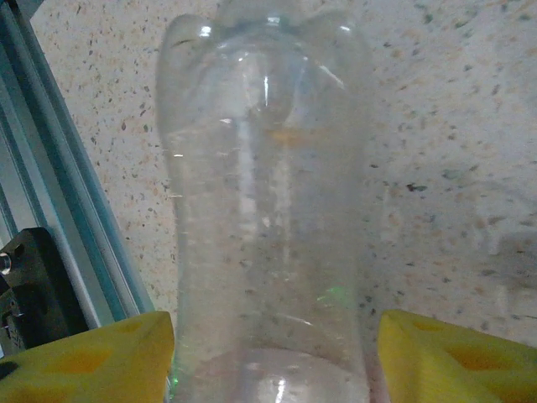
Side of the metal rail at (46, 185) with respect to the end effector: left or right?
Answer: left
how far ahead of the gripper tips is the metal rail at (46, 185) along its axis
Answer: roughly 12.0 cm
